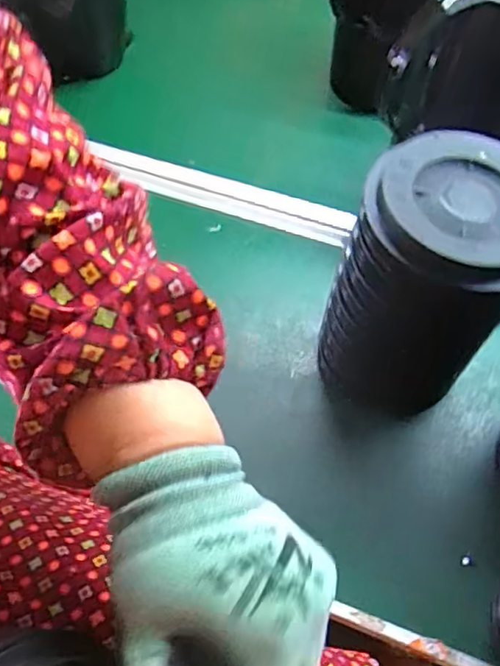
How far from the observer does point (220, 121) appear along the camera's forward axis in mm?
786

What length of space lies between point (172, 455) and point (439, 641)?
27.6 centimetres

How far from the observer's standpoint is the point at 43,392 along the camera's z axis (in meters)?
0.22

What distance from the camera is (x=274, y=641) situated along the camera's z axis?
0.17m

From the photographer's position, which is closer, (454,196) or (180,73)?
(454,196)

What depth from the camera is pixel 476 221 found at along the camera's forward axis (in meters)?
0.36

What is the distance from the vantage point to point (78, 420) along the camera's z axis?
0.23m

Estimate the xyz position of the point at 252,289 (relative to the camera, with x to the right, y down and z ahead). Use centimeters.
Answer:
(0.3, -3.8, 56.5)

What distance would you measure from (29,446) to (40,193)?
104mm

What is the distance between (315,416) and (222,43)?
74.4 centimetres

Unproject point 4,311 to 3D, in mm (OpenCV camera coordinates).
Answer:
(-98, -7, 234)

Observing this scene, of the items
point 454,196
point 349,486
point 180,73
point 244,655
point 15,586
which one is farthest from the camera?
point 180,73

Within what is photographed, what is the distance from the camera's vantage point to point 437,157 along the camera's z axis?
38.5cm

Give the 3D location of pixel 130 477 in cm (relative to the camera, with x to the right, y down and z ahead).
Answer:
(-4.7, 5.7, 21.7)

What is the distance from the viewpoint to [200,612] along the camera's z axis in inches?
6.88

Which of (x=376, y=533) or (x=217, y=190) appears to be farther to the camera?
(x=217, y=190)

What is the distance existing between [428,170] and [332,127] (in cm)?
32.7

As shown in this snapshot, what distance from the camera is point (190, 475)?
219mm

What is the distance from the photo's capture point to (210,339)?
0.859ft

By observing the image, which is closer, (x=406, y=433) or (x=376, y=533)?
(x=376, y=533)

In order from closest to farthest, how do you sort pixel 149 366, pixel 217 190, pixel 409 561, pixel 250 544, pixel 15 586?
pixel 250 544
pixel 149 366
pixel 15 586
pixel 409 561
pixel 217 190

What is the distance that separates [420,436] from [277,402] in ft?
0.41

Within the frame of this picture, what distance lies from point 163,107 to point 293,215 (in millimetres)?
567
